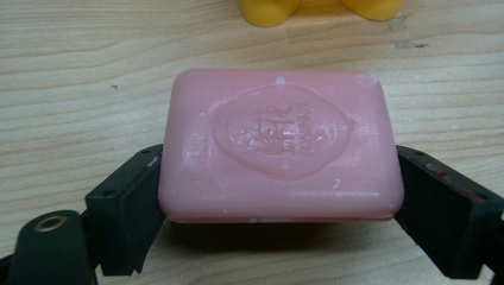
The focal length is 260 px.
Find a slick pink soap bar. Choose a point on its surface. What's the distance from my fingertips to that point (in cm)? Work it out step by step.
Where the fingertips would meet: pixel (274, 159), depth ≈ 11.4 cm
Slick pink soap bar: pixel (281, 153), depth ≈ 7.2 cm
Ahead = object depth − fingertip depth = 7.2 − 11.4 = -4.2 cm
Right of the fingertips ≈ -0.1 cm
Down from the fingertips ≈ -0.4 cm
Distance = √(ahead² + right² + down²) = √((-4.2)² + (-0.1)² + (-0.4)²) = 4.2 cm
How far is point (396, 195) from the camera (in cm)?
7.2
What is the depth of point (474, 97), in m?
0.13
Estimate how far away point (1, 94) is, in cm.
11.6
